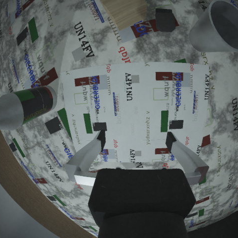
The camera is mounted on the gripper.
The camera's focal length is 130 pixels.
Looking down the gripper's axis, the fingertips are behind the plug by 6 centimeters.
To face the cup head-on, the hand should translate 15 centimeters to the right and 18 centimeters up.
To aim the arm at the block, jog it 2 centimeters to the left and 18 centimeters up.
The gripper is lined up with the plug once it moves 5 centimeters to the right and 19 centimeters up.
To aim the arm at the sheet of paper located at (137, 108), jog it 0 centimeters to the right and 2 centimeters up.
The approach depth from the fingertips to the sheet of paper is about 7 centimeters.
